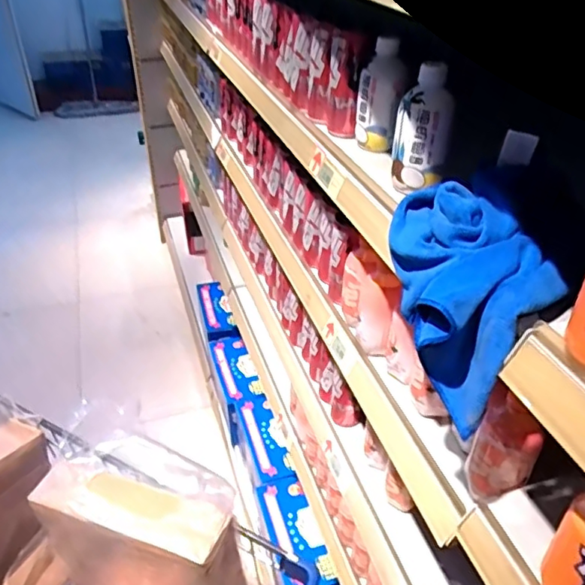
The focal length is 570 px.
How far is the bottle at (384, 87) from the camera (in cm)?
74.9
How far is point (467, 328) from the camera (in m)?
0.471
